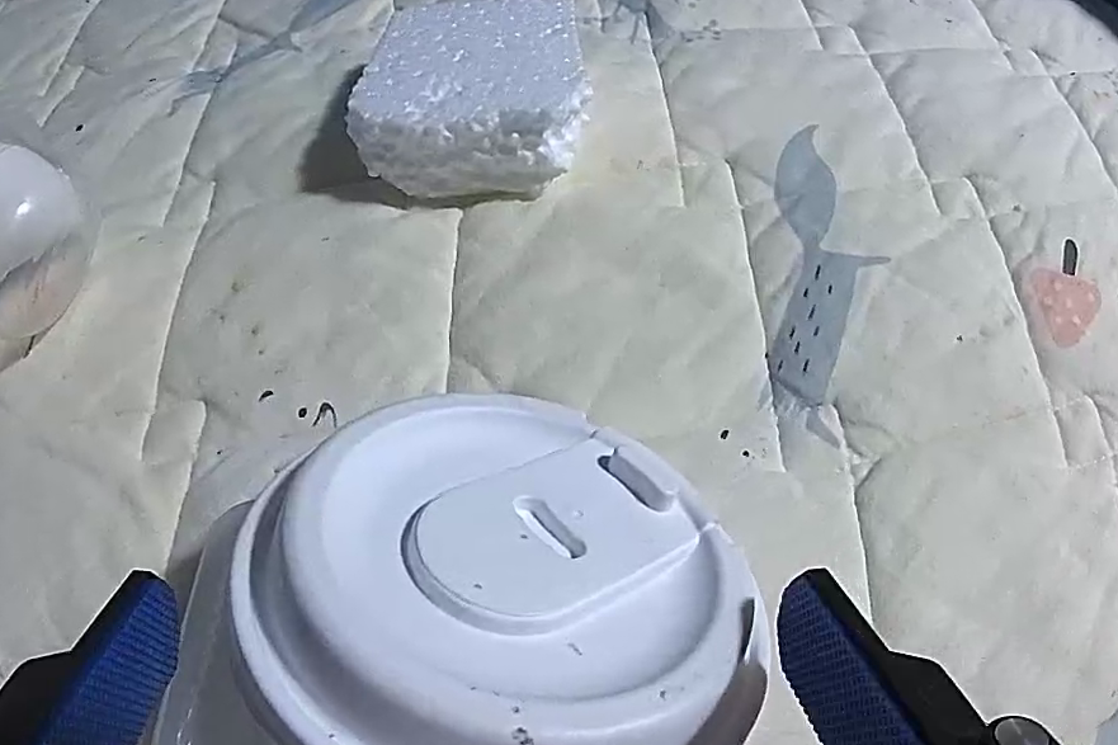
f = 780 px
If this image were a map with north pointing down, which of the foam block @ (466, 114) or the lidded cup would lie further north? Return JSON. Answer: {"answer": "the lidded cup"}
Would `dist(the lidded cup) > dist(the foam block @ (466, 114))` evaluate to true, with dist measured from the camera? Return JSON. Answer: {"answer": "no"}
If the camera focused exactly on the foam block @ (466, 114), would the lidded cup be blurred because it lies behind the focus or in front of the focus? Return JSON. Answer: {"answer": "in front of the focus"}
